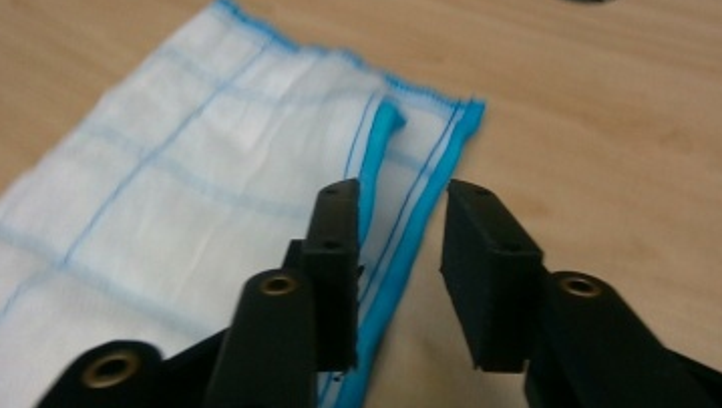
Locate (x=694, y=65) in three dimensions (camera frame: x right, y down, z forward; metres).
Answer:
(0.158, -0.066, 0.204)

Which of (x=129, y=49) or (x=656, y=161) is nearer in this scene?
(x=656, y=161)

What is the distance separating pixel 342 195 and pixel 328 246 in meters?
0.02

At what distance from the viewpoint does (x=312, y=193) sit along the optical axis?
6.45 inches

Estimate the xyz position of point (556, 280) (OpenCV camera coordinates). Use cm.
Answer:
(3.2, 1.3, 7.2)

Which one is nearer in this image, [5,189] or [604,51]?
[5,189]

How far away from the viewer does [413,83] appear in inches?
7.91

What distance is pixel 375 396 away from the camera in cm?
12.6

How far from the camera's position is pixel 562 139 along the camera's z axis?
18.0 cm

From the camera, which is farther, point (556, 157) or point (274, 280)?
point (556, 157)

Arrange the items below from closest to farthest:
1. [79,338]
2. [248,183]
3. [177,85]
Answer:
1. [79,338]
2. [248,183]
3. [177,85]

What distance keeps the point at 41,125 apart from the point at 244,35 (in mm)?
99

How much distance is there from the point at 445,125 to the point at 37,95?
189 millimetres

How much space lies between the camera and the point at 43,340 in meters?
0.14

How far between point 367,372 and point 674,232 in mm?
119

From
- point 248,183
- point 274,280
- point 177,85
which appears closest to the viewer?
point 274,280

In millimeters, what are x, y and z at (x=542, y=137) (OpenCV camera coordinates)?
(75, -28, 181)

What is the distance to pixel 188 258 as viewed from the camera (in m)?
0.15

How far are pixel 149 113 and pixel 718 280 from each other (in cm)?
22.6

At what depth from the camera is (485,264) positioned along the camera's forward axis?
0.251ft

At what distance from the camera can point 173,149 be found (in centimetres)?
18.0

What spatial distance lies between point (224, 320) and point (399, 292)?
0.06 m

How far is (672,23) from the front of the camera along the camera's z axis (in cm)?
22.3
